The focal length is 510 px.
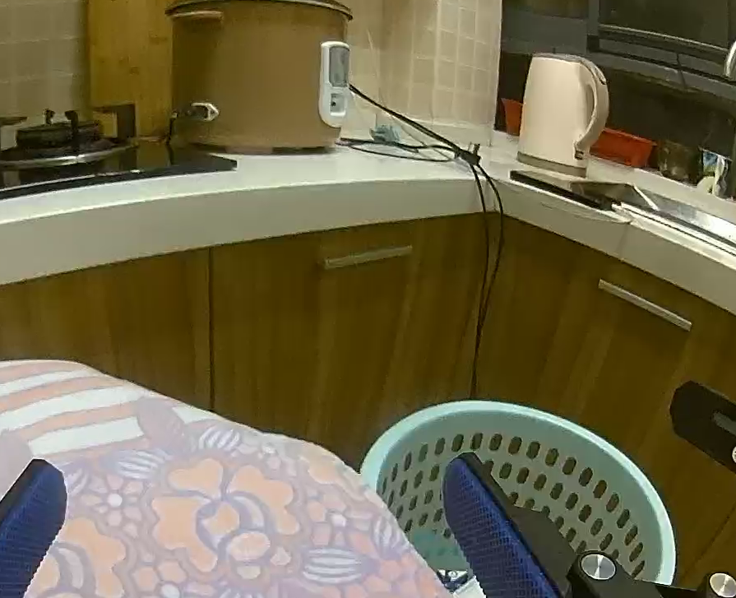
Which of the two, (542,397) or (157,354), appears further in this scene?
(542,397)

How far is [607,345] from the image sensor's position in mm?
646

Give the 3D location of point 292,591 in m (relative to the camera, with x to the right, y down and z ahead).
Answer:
(-0.030, 0.137, 0.209)

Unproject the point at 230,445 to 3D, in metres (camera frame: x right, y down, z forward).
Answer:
(-0.082, 0.090, 0.292)

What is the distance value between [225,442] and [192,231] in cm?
20.7

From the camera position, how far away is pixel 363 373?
691 mm

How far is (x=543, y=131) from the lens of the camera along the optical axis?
0.96 metres

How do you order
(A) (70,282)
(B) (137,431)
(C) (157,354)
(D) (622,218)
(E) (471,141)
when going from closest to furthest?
(B) (137,431), (A) (70,282), (C) (157,354), (D) (622,218), (E) (471,141)

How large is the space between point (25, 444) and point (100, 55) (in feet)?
2.51

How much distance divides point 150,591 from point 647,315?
0.63 m

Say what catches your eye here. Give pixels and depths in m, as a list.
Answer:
- basket (643,523): 0.360 m
- cloth (174,572): 0.200 m

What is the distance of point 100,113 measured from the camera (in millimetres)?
610

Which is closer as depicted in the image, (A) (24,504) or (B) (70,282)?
(A) (24,504)

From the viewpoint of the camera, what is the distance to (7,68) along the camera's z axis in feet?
2.17

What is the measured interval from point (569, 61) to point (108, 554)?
106.3 cm

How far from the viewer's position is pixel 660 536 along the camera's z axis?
0.33 m

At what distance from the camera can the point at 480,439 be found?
0.47 m

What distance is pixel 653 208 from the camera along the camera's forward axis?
2.828ft
